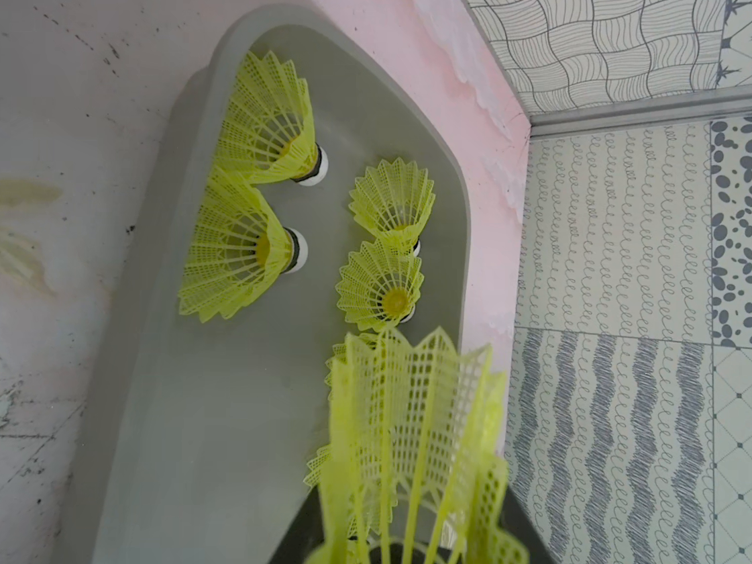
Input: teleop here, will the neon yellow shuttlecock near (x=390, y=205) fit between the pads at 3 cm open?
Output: no
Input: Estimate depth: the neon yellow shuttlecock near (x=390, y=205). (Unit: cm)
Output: 34.5
